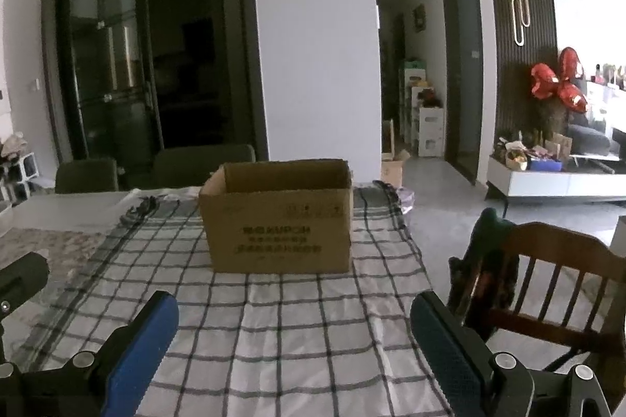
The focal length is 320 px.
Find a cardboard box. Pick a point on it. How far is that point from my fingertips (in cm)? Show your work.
Where the fingertips would meet: at (297, 290), depth ≈ 12.9 cm
Cardboard box: at (270, 216), depth ≈ 47.6 cm
Forward = object depth − fingertip depth = 47.6 − 12.9 = 34.7 cm
Right of the fingertips ≈ -3.7 cm
Down from the fingertips ≈ -1.6 cm
Straight-line distance = √(forward² + right² + down²) = √(34.7² + (-3.7)² + (-1.6)²) = 34.9 cm
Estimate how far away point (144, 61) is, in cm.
164.2
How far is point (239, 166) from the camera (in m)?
0.602
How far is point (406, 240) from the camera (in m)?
0.586
